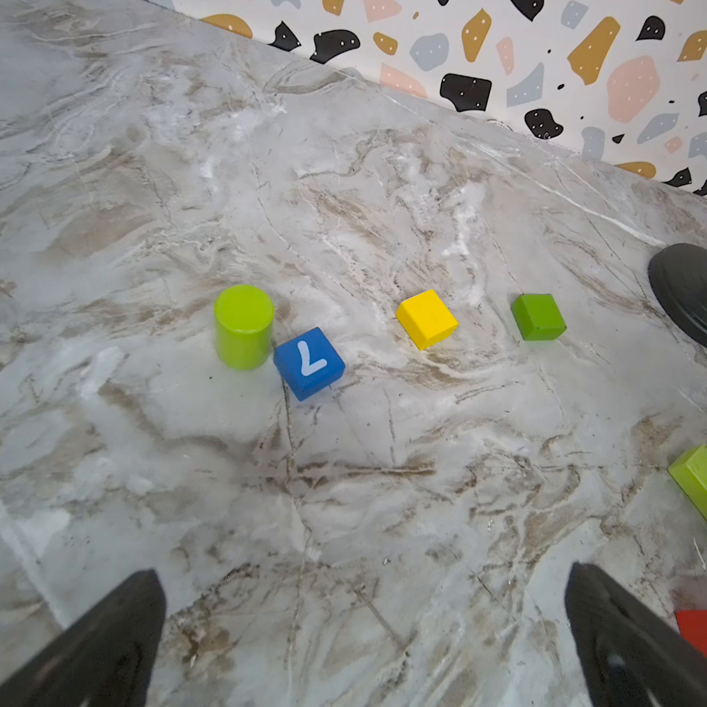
Q1. From the camera's view, does the green cube at [534, 307] add to the count of things on the gripper's right side?
A1. Yes

Q2. In the camera image, which way should you not move to go from the yellow cube at [425, 317] toward the lime cylinder at [244, 307], right or left?
A2. Right

Q3. If this image were split down the middle into two tiles, which tile would hold the lime cylinder at [244, 307], left or right?
A3. Left

Q4. If a robot told to pick up whichever of the yellow cube at [425, 317] or the green cube at [534, 307] is on the right grabbed the wrong one, which did it grab?
A4. The yellow cube

